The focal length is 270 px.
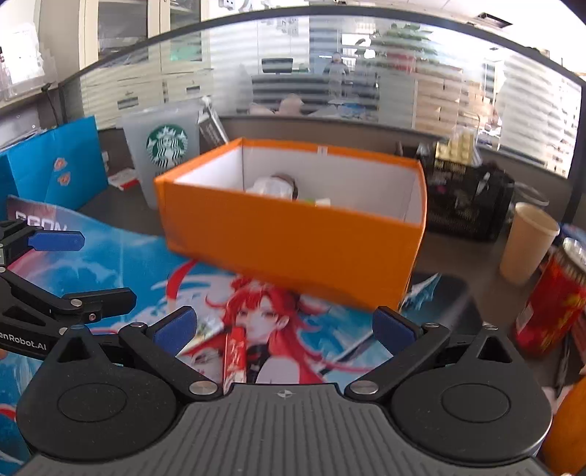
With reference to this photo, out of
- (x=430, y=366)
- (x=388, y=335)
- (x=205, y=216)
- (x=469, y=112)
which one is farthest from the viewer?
(x=469, y=112)

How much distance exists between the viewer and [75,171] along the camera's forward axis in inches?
18.66

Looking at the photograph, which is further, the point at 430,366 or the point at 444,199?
the point at 444,199

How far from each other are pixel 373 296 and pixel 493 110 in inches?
16.44

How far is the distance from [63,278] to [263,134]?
0.44m

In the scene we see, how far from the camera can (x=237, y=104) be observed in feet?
1.67

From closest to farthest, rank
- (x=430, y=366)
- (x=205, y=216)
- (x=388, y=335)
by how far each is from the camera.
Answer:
(x=430, y=366), (x=388, y=335), (x=205, y=216)

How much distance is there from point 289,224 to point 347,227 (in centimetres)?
5.2

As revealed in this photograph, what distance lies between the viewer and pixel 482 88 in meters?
0.32

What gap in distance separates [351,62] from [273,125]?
195 mm

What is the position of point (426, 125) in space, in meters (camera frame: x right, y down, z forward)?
(0.256, -0.209, 0.405)

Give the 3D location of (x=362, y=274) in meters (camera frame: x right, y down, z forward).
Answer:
(0.072, 0.028, 0.237)

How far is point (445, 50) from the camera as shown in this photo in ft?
1.03

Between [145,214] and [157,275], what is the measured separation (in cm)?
19.3

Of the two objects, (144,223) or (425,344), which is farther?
(144,223)

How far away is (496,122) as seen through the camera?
34.2 cm

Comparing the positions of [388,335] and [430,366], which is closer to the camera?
[430,366]

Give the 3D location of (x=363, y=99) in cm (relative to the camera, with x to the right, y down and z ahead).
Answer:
(14.5, -25.6, 42.4)

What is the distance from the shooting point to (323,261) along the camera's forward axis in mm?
246

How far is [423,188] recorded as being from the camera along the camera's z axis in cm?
25.9

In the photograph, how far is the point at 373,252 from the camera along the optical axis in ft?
0.72

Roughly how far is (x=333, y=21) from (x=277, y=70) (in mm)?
145

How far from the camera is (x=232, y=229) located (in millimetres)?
272
